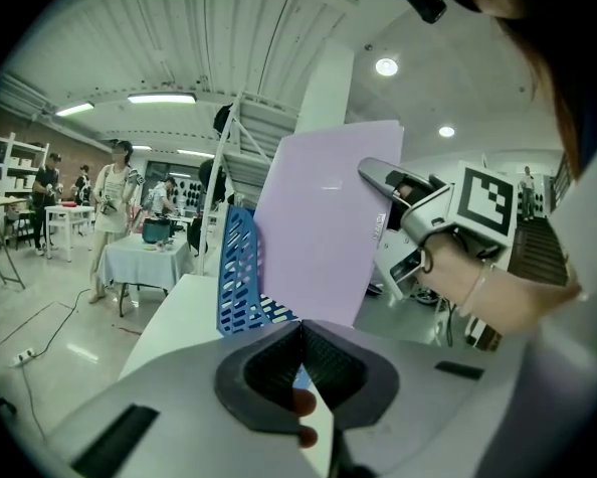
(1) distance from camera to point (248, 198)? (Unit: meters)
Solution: Roughly 1.579 m.
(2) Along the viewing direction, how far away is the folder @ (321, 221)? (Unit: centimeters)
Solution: Roughly 23.0 cm.
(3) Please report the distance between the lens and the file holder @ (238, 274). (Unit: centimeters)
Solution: Roughly 27.7 cm.
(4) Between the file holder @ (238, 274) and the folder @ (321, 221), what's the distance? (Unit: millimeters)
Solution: Roughly 183 mm.
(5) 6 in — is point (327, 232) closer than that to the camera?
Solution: No.
